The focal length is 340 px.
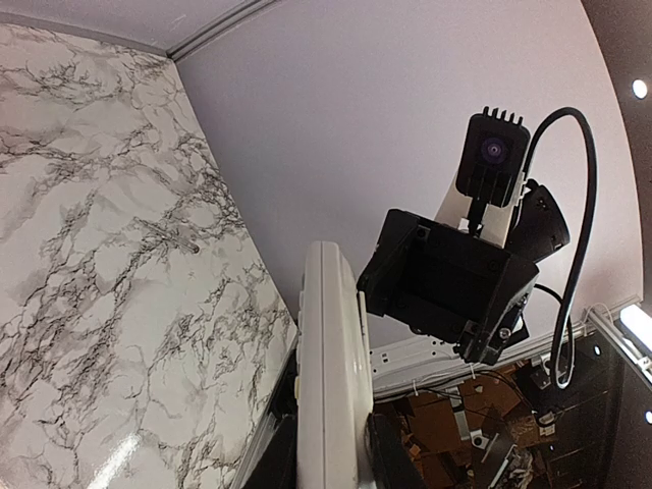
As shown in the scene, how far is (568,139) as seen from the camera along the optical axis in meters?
0.619

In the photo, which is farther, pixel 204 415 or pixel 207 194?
pixel 207 194

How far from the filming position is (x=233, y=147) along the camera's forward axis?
2.409 feet

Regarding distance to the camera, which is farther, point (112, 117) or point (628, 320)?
point (628, 320)

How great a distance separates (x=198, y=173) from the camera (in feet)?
2.037

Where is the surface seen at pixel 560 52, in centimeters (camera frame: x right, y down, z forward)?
(50.8, -44.2, 56.0)

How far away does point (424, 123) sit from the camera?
665mm

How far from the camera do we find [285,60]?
0.662m

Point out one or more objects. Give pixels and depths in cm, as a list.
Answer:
- remote control [331, 387]: 8.4 cm

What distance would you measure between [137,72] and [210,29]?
0.760 ft

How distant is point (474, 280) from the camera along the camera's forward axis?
0.194 metres

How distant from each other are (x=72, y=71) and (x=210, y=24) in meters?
0.381

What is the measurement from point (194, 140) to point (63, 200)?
1.226ft

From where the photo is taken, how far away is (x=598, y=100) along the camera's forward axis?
1.884 feet

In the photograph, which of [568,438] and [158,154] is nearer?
[158,154]

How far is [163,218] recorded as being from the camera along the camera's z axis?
48.7 cm

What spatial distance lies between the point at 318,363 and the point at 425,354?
2.652 ft

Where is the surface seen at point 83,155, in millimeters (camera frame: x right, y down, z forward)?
(-325, -125, 356)
